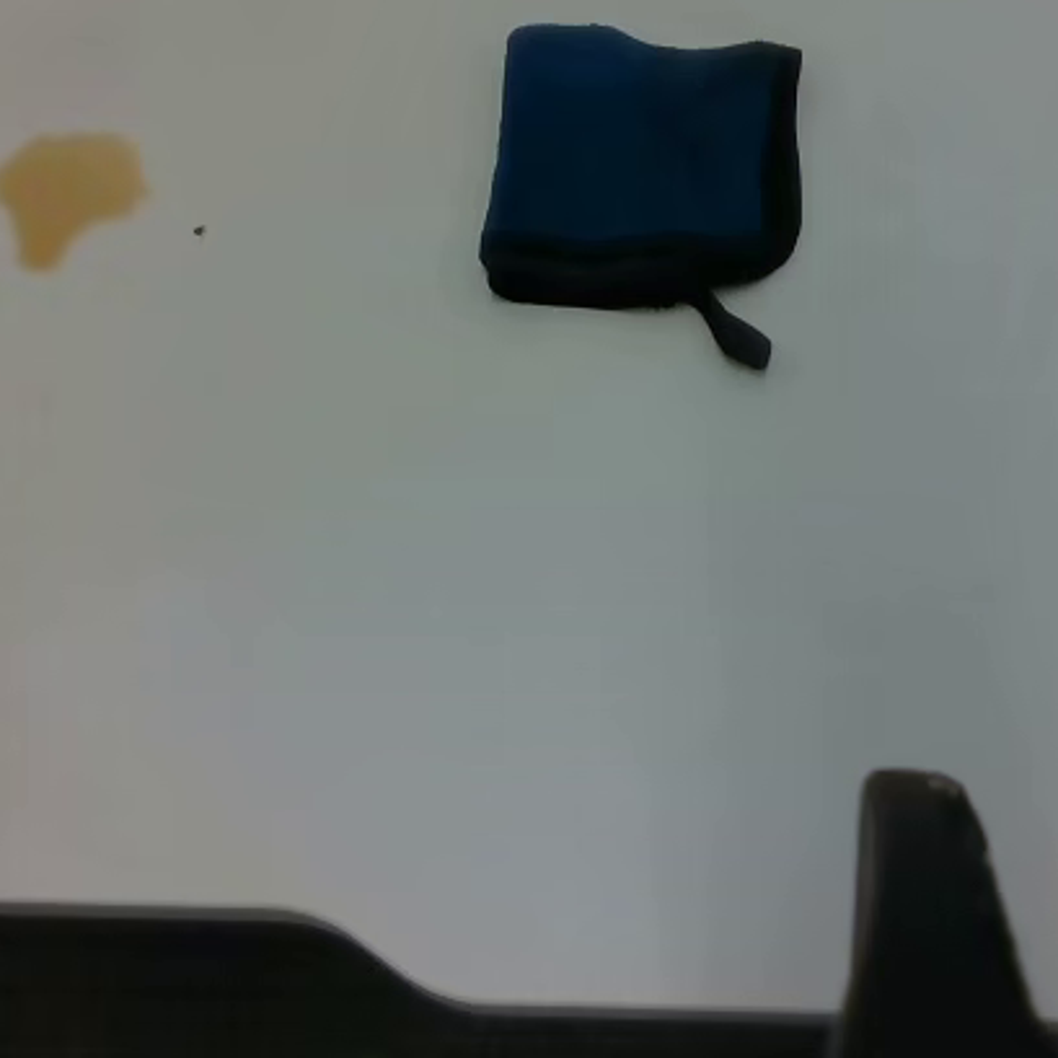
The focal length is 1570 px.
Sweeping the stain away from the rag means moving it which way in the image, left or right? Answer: left
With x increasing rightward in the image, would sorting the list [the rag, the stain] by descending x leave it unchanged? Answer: yes
